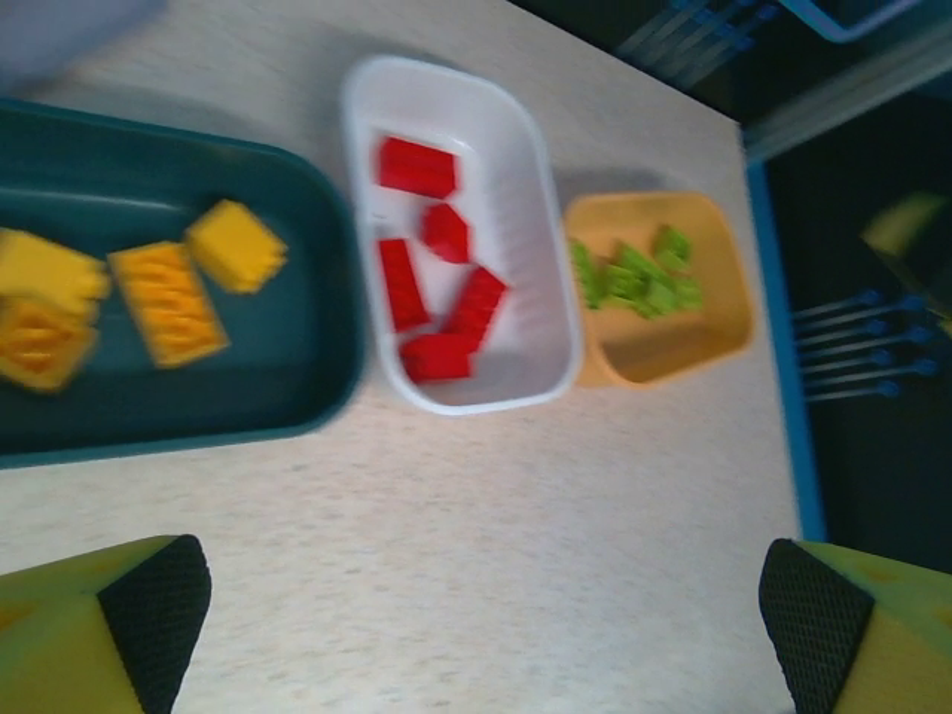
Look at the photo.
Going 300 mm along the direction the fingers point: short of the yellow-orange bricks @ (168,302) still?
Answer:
no
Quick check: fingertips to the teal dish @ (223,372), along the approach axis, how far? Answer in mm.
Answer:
Roughly 233 mm.
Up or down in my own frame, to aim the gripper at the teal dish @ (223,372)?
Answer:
In the gripper frame, the vertical direction toward the teal dish @ (223,372) is down.
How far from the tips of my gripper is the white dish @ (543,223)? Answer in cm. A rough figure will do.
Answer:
About 38 cm from the white dish @ (543,223).
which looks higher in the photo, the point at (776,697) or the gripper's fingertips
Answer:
The gripper's fingertips are higher in the photo.
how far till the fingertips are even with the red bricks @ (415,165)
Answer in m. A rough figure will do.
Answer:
Roughly 0.38 m.
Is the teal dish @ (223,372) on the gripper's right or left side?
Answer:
The teal dish @ (223,372)? left.
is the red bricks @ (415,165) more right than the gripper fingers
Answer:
no
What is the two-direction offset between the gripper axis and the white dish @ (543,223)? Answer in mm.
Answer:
The sideways and vertical offset from the gripper's axis to the white dish @ (543,223) is 44 mm right and 39 mm down.
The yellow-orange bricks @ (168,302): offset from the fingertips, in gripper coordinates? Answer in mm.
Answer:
Shift 175 mm left, 45 mm down and 226 mm forward.
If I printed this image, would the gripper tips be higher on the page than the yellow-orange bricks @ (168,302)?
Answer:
No.
